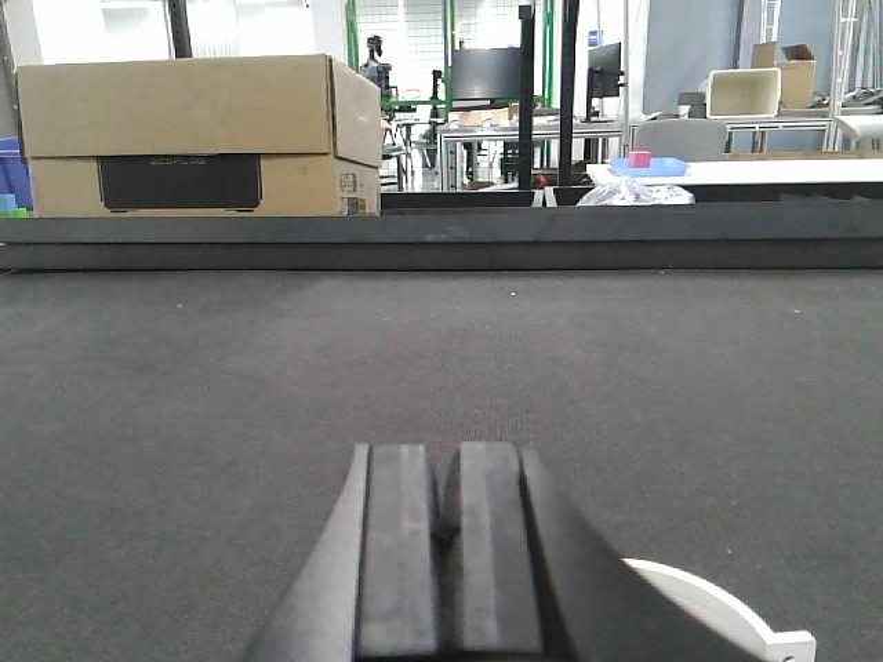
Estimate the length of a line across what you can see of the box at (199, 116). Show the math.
Actual size ≈ 21.1 cm
Opposite edges: (199, 60), (200, 215)
Size in pixels = √((200 − 199)² + (215 − 60)²) = 155 px
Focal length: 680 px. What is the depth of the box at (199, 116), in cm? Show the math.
Distance from the camera = focal length × actual size / size in pixels = 680 × 21.1 / 155 = 92.6 cm
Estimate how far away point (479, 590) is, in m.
0.079
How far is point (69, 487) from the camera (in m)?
0.444
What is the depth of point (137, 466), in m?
0.467
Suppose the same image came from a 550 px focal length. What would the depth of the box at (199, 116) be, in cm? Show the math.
Distance from the camera = focal length × actual size / size in pixels = 550 × 21.1 / 155 = 74.9 cm
